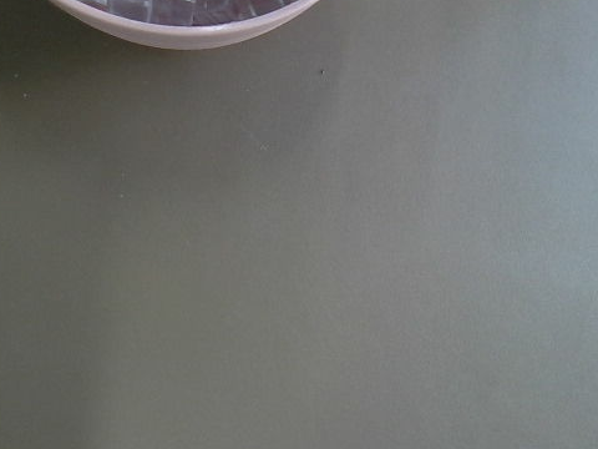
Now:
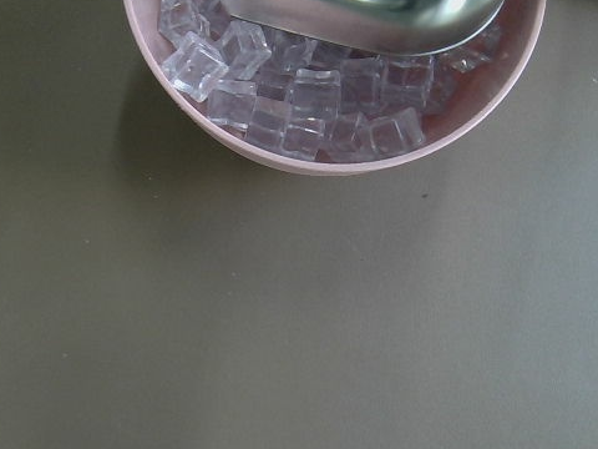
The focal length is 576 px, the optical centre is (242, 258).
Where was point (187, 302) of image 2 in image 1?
[75, 210]
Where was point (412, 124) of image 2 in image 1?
out of view
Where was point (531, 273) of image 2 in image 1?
[436, 145]
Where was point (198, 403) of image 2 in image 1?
[100, 315]
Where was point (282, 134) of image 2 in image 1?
[147, 3]
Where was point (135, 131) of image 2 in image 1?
out of view
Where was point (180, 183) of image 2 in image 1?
[50, 79]
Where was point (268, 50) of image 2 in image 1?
out of view
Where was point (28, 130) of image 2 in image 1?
out of view
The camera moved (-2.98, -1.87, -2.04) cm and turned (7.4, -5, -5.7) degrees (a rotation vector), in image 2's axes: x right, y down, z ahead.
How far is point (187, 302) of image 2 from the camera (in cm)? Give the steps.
Match in image 1: (75, 210)
Lens distortion: small
With the camera's turn undone = (75, 210) rotated by (-7.4, 5, 5.7) degrees = (131, 271)
Disparity in x = 131 - 187 = -56 px
Pixels from centre = 131 - 242 = -111 px
Depth = (focal length × move right - pixels from centre × move ahead) / disparity = (576 × (-2.98) - (-111) × (-2.04)) / (-56) = (-1716.48 - 226.44) / (-56) = -1942.92 / (-56) = 34.7 cm
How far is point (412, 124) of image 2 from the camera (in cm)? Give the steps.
Match in image 1: out of view, so can't triangulate
Depth ≈ 28.8 cm
